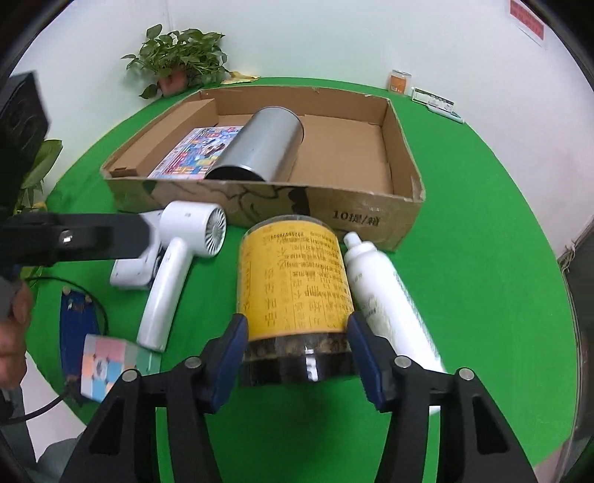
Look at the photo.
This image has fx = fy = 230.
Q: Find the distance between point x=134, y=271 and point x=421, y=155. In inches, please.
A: roughly 19.2 inches
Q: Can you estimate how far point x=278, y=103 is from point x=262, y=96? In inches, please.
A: roughly 1.6 inches
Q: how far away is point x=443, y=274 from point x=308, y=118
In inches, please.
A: roughly 15.1 inches
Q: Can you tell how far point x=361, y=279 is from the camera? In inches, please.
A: roughly 6.7 inches
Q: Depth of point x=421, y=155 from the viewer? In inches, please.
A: roughly 14.3 inches
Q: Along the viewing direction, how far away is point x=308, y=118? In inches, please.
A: roughly 15.9 inches
